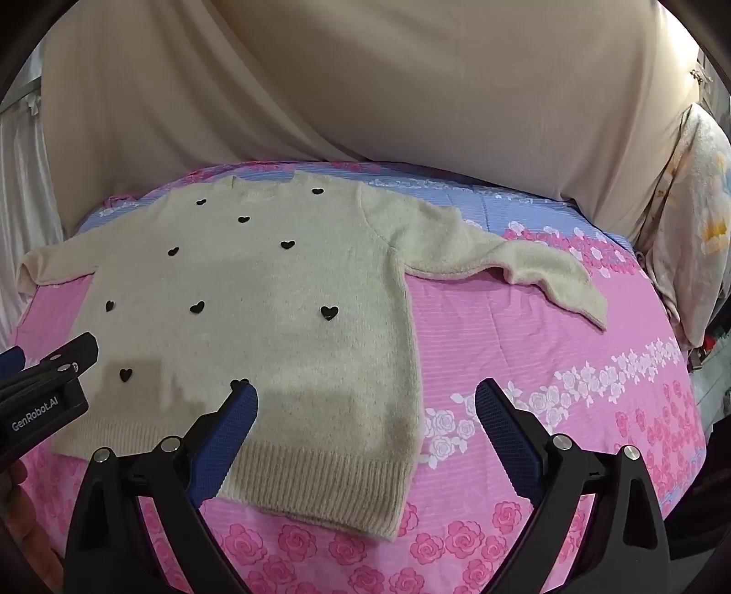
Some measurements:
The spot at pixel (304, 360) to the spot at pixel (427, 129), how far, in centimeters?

46.5 centimeters

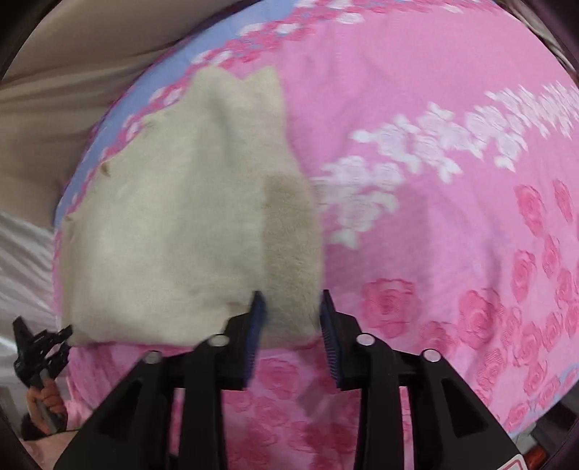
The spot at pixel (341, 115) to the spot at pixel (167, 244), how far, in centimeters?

19.7 centimeters

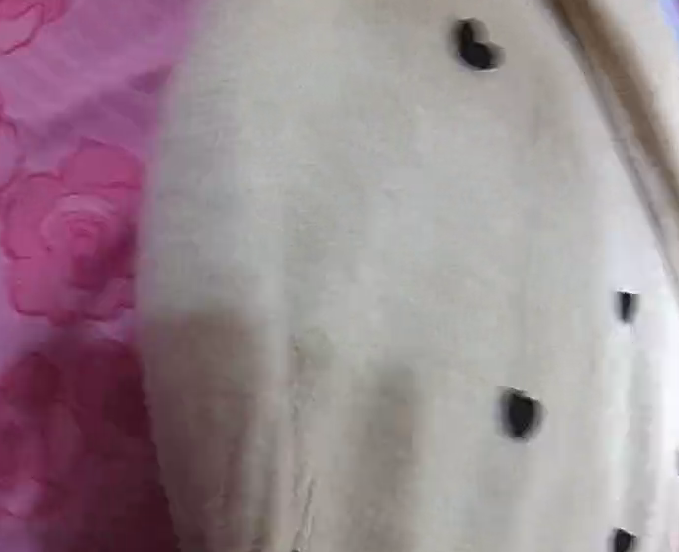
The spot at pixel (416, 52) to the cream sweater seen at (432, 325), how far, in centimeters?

8.9 centimeters

